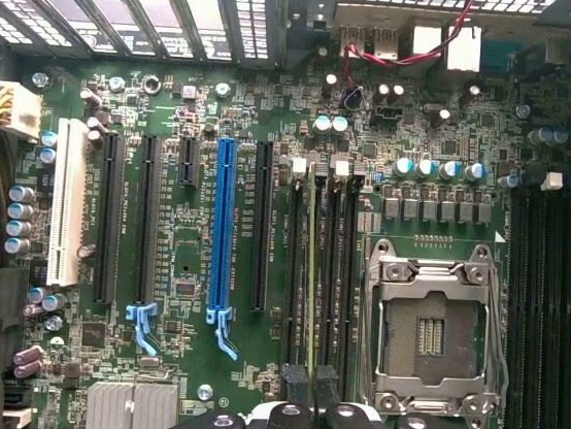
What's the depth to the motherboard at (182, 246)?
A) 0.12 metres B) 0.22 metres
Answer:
B
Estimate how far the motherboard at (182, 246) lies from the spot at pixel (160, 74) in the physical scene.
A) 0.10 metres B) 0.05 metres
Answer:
A
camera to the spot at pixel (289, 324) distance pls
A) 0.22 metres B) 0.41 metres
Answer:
A
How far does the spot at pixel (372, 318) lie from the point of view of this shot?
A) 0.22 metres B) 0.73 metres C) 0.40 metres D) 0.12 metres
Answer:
A
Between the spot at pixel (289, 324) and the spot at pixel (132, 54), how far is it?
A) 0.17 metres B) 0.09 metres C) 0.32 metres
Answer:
A
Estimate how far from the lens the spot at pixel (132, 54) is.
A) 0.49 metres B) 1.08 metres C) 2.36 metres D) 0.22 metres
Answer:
D
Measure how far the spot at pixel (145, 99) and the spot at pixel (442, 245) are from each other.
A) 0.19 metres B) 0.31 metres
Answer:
A
